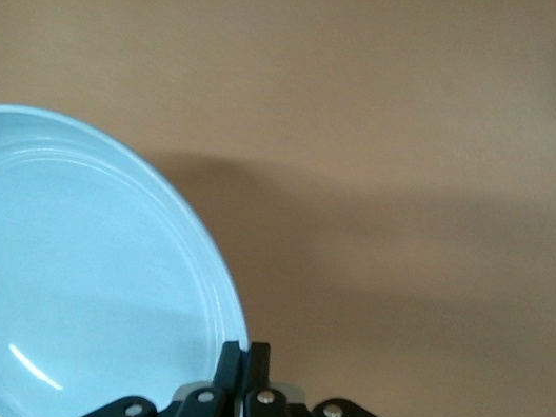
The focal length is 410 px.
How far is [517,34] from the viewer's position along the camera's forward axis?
262 mm

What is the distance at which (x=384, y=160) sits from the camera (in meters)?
0.278

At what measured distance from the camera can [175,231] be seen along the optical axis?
0.508 ft

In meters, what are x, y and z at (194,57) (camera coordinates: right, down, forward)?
(-0.055, -0.099, 0.270)

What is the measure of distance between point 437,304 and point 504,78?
16.0cm

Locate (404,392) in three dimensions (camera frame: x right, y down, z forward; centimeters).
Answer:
(9.7, 14.0, 30.6)

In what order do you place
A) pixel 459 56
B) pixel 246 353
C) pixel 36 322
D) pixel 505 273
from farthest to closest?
1. pixel 505 273
2. pixel 459 56
3. pixel 36 322
4. pixel 246 353

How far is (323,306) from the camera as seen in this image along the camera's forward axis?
0.295 meters

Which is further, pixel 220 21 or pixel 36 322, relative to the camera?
pixel 220 21

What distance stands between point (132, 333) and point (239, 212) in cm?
13.1

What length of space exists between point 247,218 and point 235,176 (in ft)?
0.100

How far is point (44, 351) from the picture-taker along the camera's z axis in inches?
6.83

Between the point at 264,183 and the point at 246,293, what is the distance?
8.1 cm

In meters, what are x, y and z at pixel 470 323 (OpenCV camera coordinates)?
(0.141, 0.085, 0.296)

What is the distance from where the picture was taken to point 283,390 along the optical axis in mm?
130

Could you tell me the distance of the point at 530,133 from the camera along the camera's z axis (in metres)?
0.272

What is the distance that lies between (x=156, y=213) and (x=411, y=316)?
0.707 feet

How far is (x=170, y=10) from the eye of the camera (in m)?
0.266

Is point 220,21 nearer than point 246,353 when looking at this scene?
No

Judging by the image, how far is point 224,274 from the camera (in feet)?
0.484

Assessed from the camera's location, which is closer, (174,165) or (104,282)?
(104,282)

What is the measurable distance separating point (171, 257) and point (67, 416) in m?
0.091

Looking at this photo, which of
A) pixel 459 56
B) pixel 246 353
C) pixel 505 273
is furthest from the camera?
pixel 505 273
